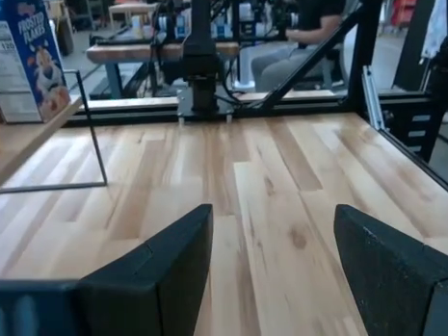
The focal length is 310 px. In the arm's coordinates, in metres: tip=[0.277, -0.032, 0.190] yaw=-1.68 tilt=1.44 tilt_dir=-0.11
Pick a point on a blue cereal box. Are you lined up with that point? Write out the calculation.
Blue cereal box: pixel (4, 16)
Spot straight below the gripper: below the image
Gap right in the image ~ -0.231 m
Gap up in the image ~ 0.221 m
Image right, in the arm's axes = (cos(yaw), sin(yaw)) = (cos(-1.68), sin(-1.68)) = (-0.109, -0.994)
Image up, in the arm's axes = (-sin(yaw), cos(yaw)) = (0.994, -0.109)
Move = gap right * image right + gap up * image up = -0.231 * (-0.109, -0.994) + 0.221 * (0.994, -0.109) = (0.245, 0.206) m
New position = tip + move = (0.277, -0.032) + (0.245, 0.206) = (0.522, 0.174) m
Distance to move = sqrt(0.245**2 + 0.206**2) = 0.320 m
Lined up (within 0.02 m)? 0.320 >= 0.02, so no
